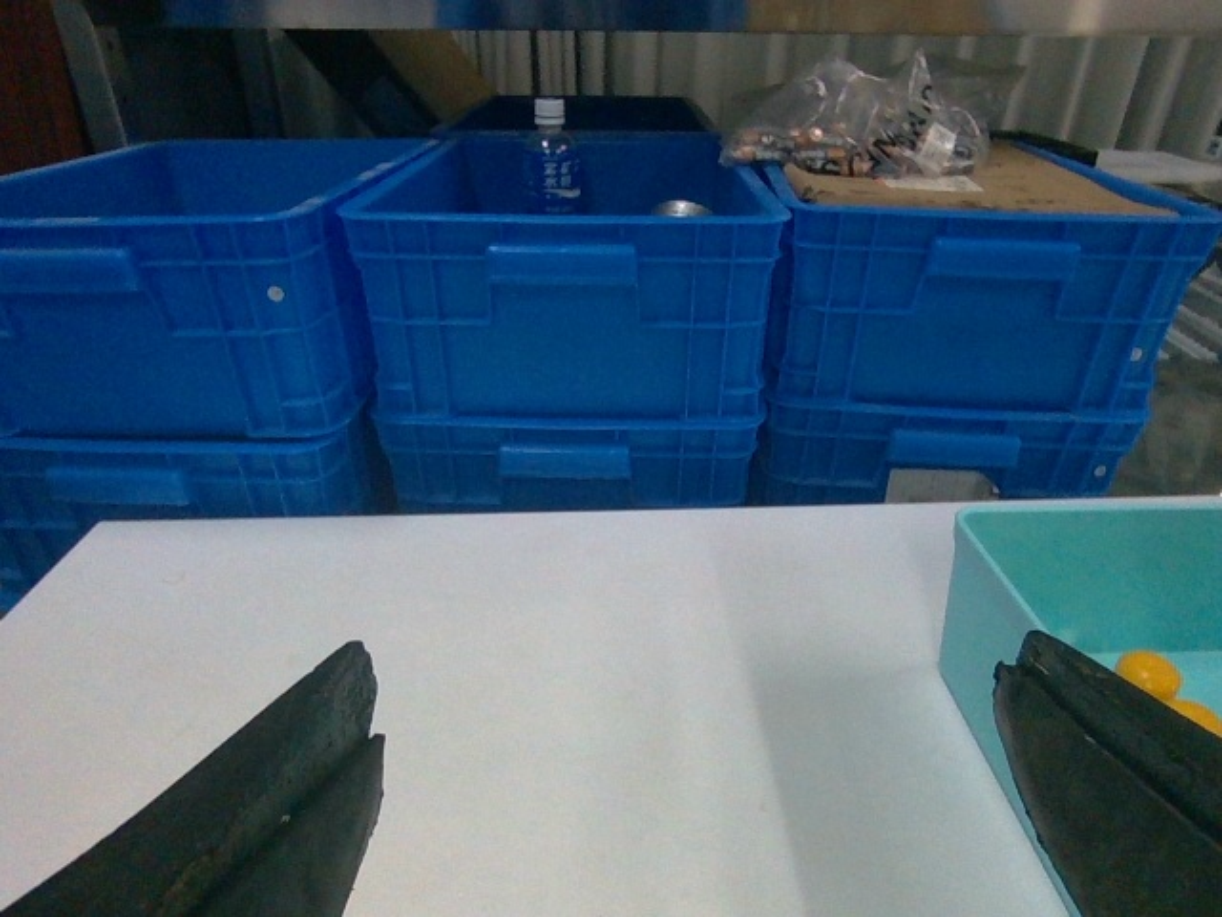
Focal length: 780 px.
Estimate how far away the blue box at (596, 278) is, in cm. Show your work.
Physical size: about 29.1 cm
Edge pixels: (365, 278), (768, 278)
Size in pixels = 768 - 365 = 403 px
Distance = focal length * physical size / size in pixels = 780 * 29.1 / 403 = 56.3 cm
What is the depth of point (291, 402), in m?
0.557
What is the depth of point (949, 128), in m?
0.759
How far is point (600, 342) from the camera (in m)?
0.581
